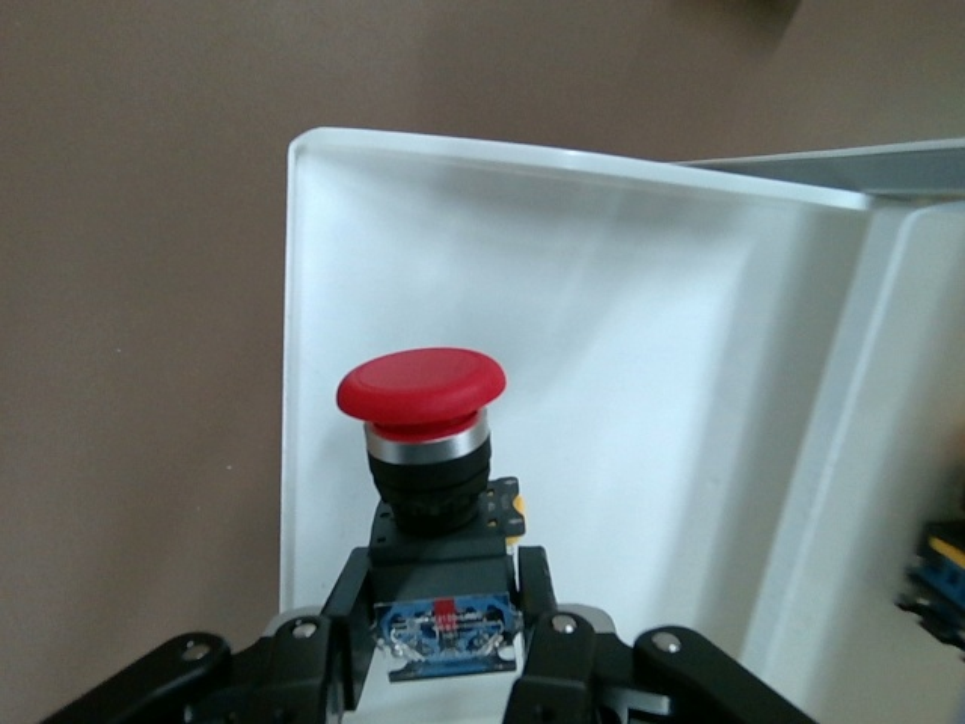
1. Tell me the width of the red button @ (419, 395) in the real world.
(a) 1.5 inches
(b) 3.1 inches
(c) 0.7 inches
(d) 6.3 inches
(a) 1.5 inches
